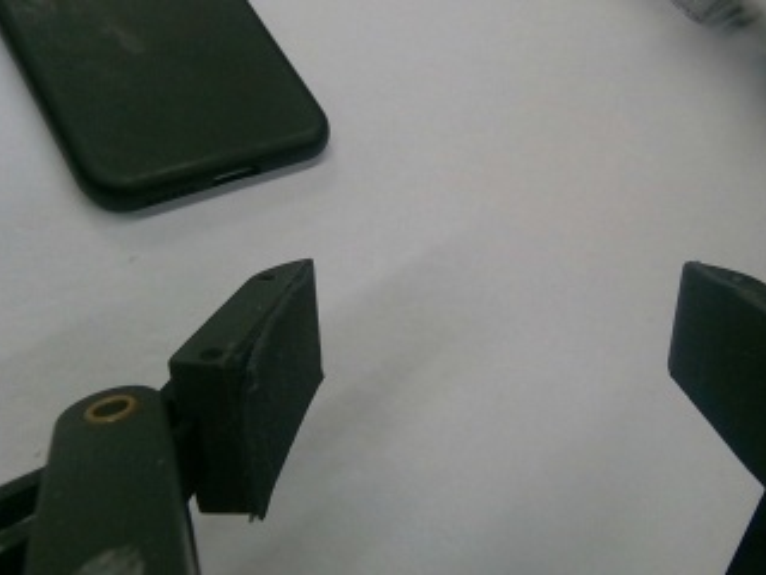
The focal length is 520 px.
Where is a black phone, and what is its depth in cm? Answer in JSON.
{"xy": [180, 106], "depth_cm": 16.2}
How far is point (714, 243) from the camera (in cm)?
23.9
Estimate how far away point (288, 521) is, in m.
0.130
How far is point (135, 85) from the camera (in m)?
0.159
